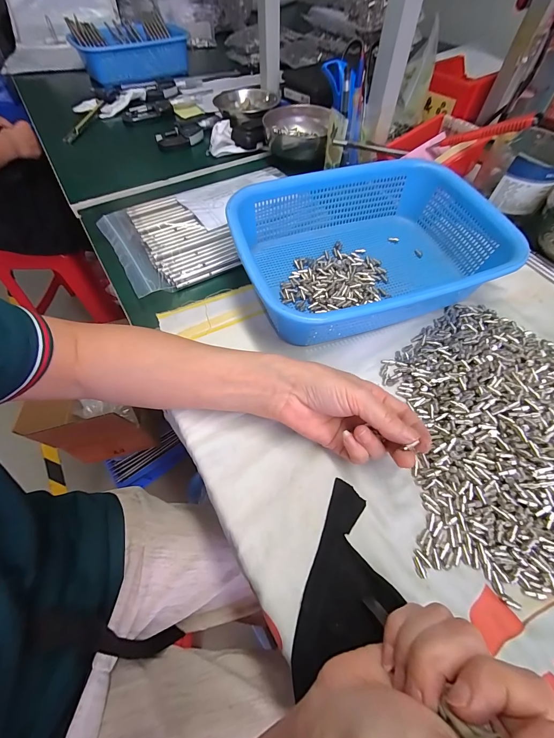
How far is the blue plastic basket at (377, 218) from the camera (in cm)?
34.2
